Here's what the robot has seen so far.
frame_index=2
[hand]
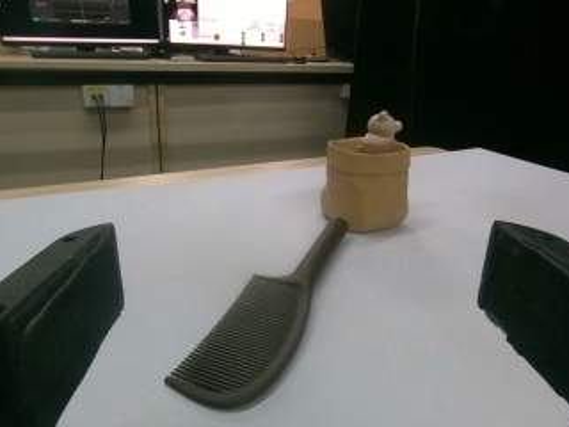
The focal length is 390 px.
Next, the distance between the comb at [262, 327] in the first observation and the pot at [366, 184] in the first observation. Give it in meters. 0.17 m
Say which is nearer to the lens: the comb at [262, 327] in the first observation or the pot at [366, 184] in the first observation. the comb
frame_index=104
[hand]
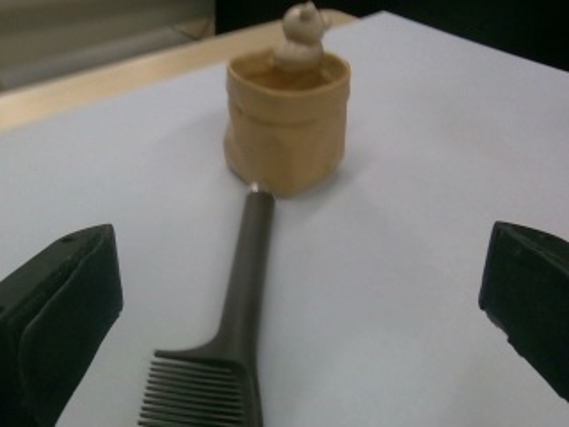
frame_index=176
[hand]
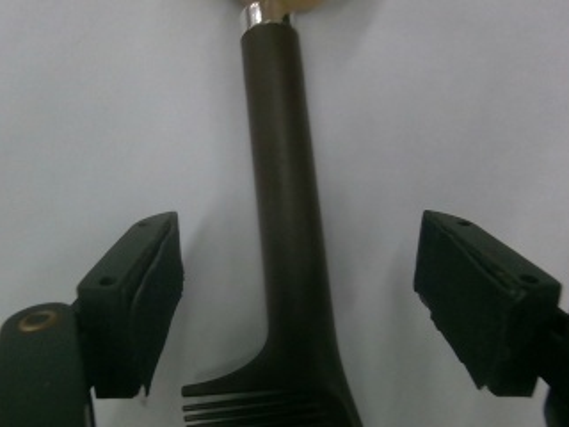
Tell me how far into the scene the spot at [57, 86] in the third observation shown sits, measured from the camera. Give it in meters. 0.13 m
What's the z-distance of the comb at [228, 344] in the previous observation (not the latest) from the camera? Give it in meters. 0.17 m
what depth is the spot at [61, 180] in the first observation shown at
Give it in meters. 1.35 m
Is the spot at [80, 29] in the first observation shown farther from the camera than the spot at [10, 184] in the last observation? yes
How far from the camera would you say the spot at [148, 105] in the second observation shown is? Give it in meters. 0.33 m
